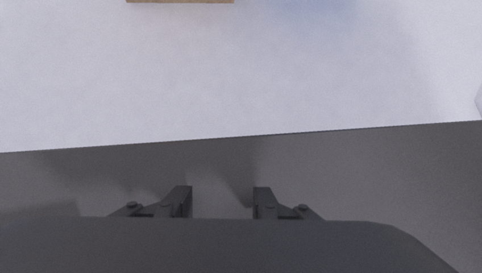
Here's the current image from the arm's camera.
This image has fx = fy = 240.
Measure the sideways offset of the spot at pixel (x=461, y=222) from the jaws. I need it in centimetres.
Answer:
16.5 right
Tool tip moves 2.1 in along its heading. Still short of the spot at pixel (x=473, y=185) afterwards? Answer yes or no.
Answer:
no
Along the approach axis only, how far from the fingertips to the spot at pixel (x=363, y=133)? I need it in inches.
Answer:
1.7
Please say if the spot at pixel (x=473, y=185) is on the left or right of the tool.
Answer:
right
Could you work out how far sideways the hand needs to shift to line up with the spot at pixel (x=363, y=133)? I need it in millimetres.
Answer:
103 right
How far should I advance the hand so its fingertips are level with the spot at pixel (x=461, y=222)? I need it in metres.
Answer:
0.021
